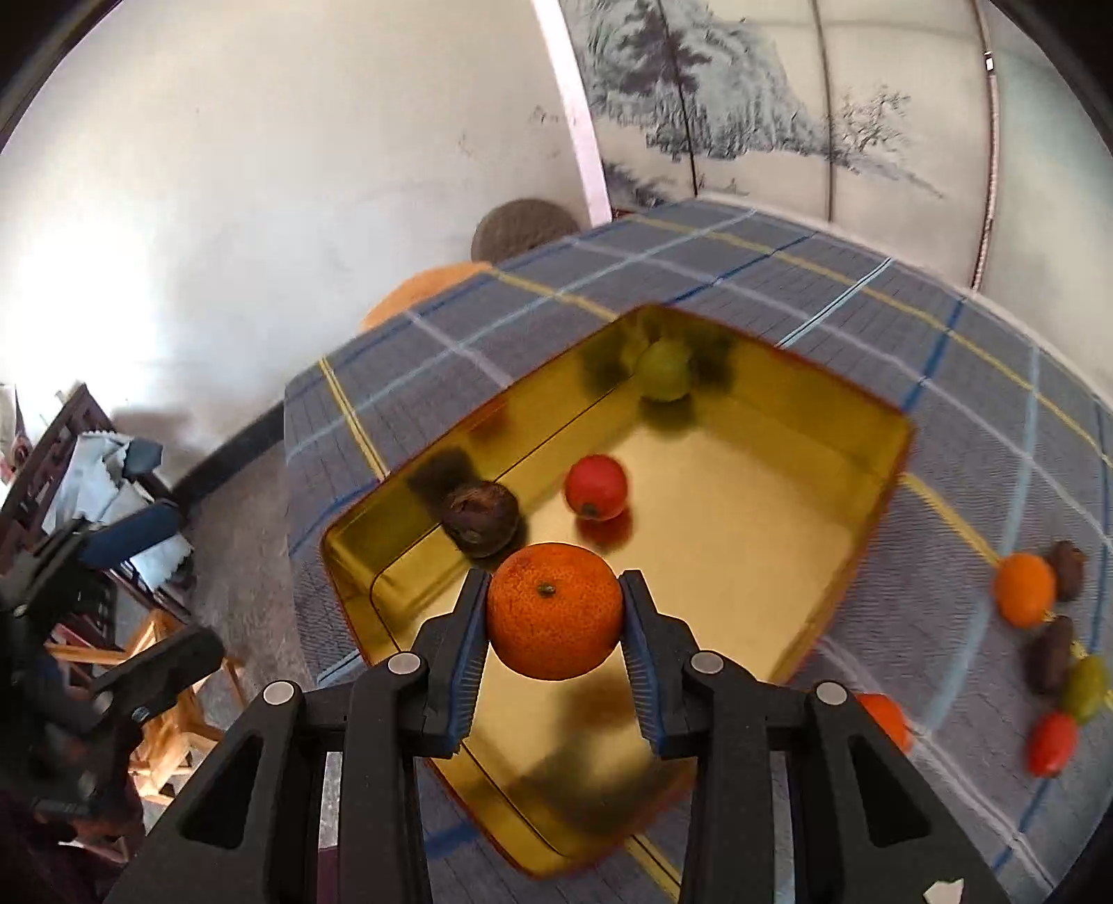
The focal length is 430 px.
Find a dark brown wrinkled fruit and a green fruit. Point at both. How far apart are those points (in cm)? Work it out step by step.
Dark brown wrinkled fruit: pixel (481, 519), depth ≈ 19.8 cm
Green fruit: pixel (663, 370), depth ≈ 23.6 cm
Gap across the image ≈ 12.6 cm
Depth gap = 23.6 - 19.8 = 3.8 cm
Distance = sqrt(gap across the image^2 + depth gap^2) = sqrt(12.6^2 + 3.8^2) = 13.2 cm
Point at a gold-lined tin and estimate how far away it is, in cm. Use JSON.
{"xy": [880, 453], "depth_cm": 17.4}
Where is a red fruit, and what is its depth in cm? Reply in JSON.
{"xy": [595, 487], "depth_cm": 19.4}
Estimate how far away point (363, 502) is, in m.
0.19
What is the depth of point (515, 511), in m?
0.20
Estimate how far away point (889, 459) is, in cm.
16.6
